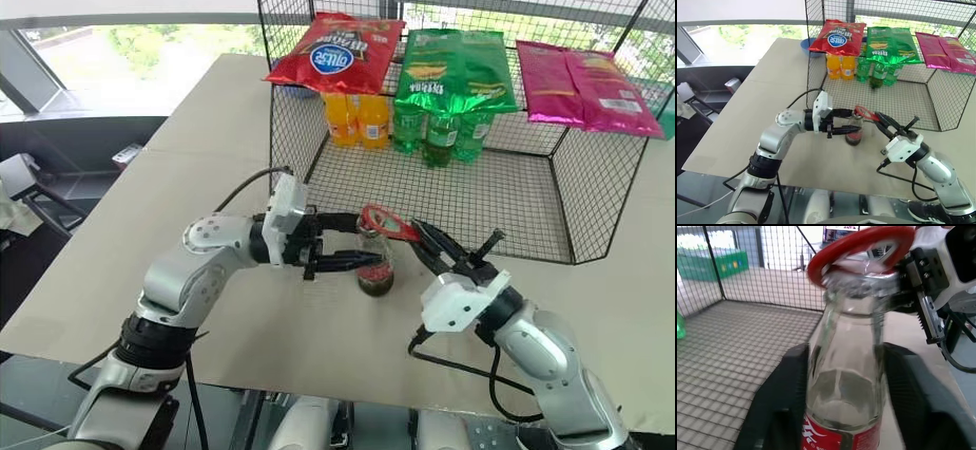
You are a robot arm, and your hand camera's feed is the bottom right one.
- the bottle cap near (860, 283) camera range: 8 cm
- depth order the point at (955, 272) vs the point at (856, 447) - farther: the point at (955, 272)
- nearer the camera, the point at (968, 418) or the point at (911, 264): the point at (968, 418)
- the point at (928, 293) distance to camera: 16 cm
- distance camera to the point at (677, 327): 33 cm
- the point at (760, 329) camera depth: 38 cm
